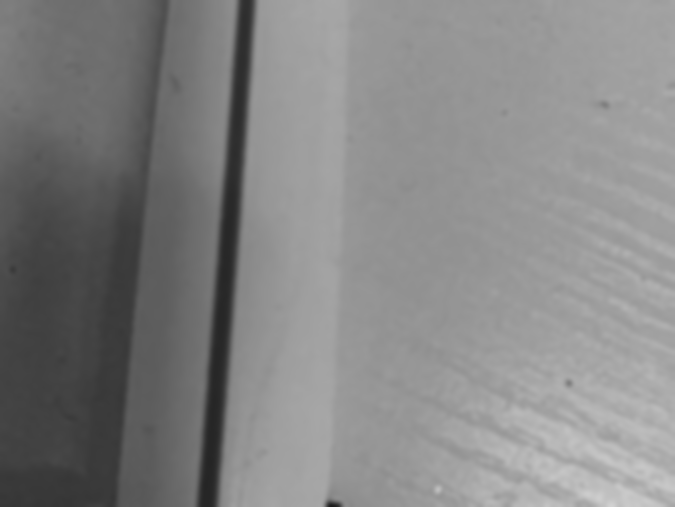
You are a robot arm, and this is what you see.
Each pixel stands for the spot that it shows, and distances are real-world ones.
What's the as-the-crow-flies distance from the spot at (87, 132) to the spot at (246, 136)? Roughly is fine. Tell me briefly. I'd say 1 inch.
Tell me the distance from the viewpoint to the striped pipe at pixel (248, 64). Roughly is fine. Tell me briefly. I'd estimate 4 inches.
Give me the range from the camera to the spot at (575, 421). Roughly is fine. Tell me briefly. I'd say 4 inches.
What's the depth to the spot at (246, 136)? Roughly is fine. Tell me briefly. Maybe 4 inches.
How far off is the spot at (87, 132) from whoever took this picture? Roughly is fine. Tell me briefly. Estimated at 4 inches.
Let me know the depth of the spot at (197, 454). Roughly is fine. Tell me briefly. It's roughly 4 inches from the lens.
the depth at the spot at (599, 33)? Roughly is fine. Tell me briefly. Depth: 5 inches.
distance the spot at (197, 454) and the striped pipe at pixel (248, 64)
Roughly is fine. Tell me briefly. About 2 inches.
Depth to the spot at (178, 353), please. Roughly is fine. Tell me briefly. It's roughly 4 inches from the lens.
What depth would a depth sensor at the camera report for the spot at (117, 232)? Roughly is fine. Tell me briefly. Estimated at 4 inches.
